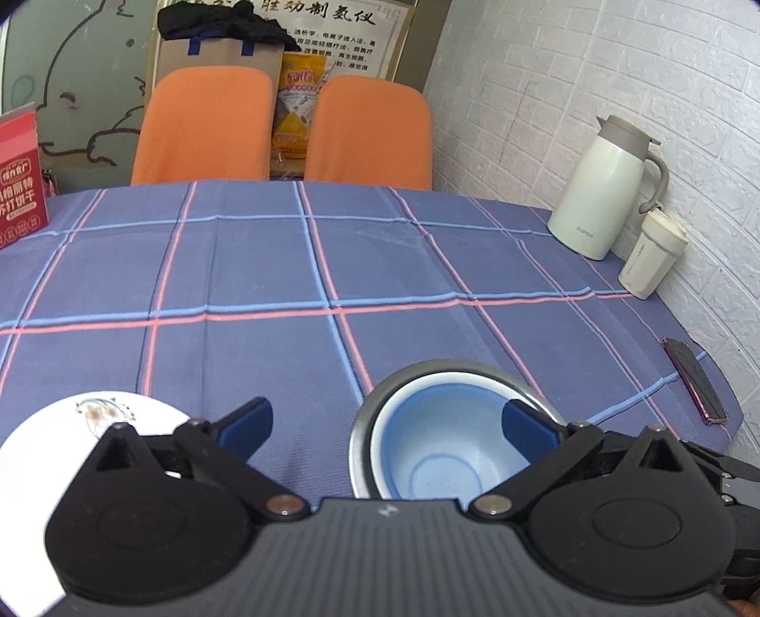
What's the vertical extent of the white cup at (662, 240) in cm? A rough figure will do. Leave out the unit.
14
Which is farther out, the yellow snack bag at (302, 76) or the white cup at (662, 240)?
yellow snack bag
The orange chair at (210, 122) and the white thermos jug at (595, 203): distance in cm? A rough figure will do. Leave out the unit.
85
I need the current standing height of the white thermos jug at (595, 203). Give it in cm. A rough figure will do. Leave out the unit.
24
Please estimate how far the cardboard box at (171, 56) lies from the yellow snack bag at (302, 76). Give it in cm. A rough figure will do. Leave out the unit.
48
